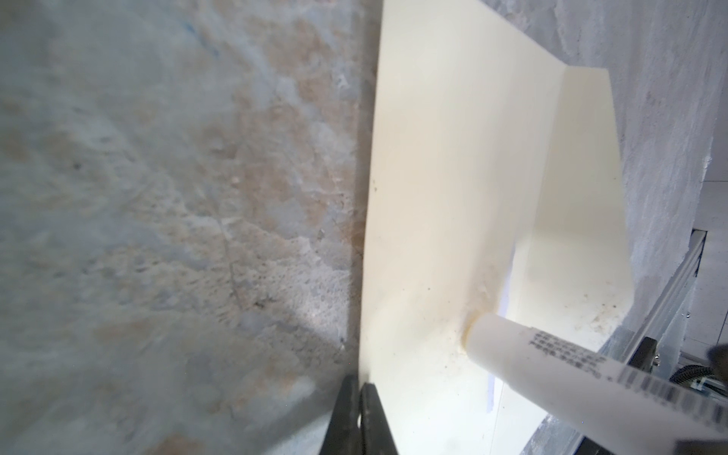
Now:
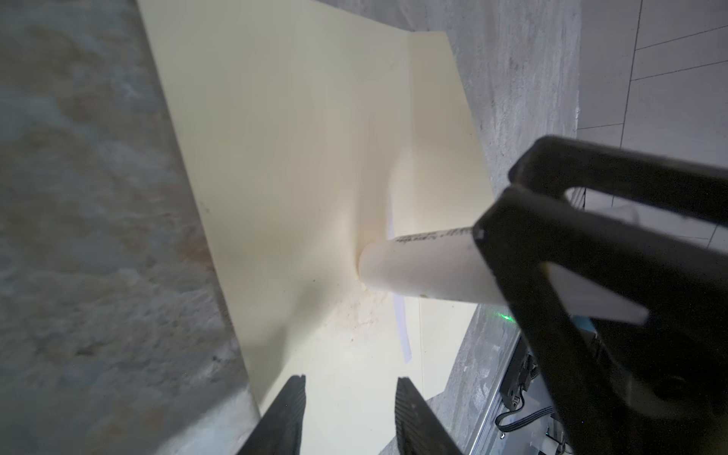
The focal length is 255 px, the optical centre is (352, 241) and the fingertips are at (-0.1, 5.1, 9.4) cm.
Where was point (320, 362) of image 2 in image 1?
[413, 374]
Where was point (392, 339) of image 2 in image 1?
[480, 383]
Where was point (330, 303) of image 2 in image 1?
[437, 319]
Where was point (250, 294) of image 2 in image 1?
[382, 289]
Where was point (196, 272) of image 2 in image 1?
[348, 253]
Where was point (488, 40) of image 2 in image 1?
[631, 70]
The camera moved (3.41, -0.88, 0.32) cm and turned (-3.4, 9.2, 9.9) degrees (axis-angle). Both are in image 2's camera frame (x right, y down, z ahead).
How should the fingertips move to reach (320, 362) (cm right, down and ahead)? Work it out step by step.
In image 1: (413, 374)
Lens distortion: small
Corrected for the turn = (413, 374) rotated by (3.4, -9.2, -9.9) degrees = (389, 343)
Shift in x = 389 - 320 = 69 px
Pixels from centre = 389 - 352 = 37 px
Depth = (focal length × move right - pixels from centre × move ahead) / shift = (255 × 3.41 - 37 × 0.32) / 69 = (869.55 - 11.84) / 69 = 857.71 / 69 = 12.4 cm
Right of the camera ≈ -1.5 cm
Down from the camera ≈ 5.5 cm
From the fingertips = (right, down, depth) - fingertips = (-1.5, 5.5, 12.4) - (-0.1, 5.1, 9.4) = (-1.4, 0.4, 3.0) cm
If I closed now, would that point be between the fingertips? no
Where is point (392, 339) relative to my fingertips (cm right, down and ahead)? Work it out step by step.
In image 1: (480, 383)
Lens distortion: small
Corrected for the turn = (480, 383) rotated by (3.4, -9.2, -9.9) degrees = (448, 337)
Shift in x = 448 - 392 = 56 px
Pixels from centre = 448 - 352 = 96 px
Depth = (focal length × move right - pixels from centre × move ahead) / shift = (255 × 3.41 - 96 × 0.32) / 56 = (869.55 - 30.72) / 56 = 838.83 / 56 = 15.0 cm
Right of the camera ≈ 2.4 cm
Down from the camera ≈ 5.4 cm
From the fingertips = (right, down, depth) - fingertips = (2.4, 5.4, 15.0) - (-0.1, 5.1, 9.4) = (2.5, 0.3, 5.6) cm
If I closed now, would that point be between the fingertips? no
